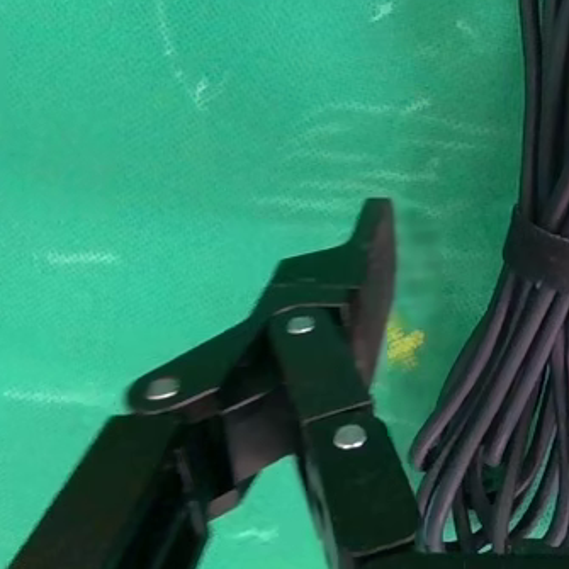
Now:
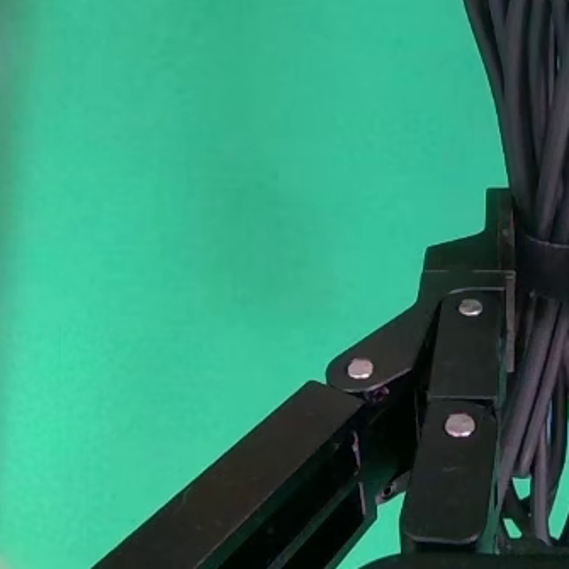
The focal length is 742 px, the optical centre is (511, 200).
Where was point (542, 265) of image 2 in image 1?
moved
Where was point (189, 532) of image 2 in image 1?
on the gripper
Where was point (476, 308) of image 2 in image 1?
on the gripper
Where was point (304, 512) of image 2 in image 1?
on the gripper
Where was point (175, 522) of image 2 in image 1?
on the gripper
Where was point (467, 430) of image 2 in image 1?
on the gripper
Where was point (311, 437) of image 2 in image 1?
on the gripper
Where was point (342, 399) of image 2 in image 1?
on the gripper
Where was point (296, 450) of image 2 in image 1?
on the gripper
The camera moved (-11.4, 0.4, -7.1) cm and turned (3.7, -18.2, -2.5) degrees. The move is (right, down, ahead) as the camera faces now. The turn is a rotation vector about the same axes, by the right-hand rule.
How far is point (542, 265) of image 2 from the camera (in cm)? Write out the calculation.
Same point in image 1: it moved, so can't triangulate
Depth ~ 15.2 cm
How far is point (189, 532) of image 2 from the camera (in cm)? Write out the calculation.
Same point in image 1: it moves with the camera, so can't triangulate
Depth ~ 7.8 cm
